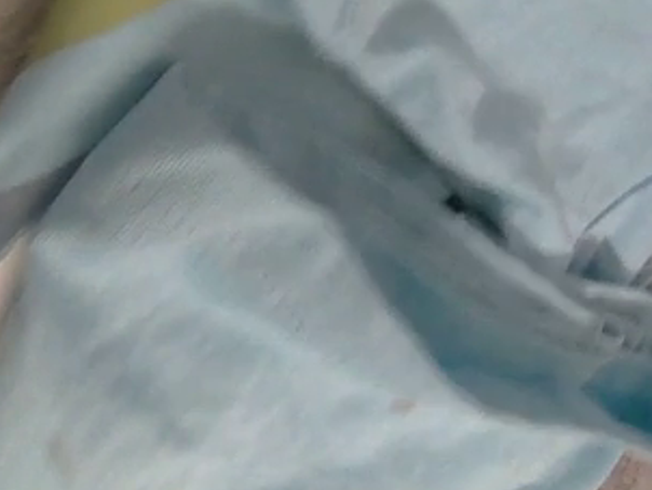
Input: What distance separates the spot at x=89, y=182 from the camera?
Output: 0.127 m
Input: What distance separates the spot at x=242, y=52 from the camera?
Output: 0.138 m
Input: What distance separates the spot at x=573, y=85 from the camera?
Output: 0.182 m
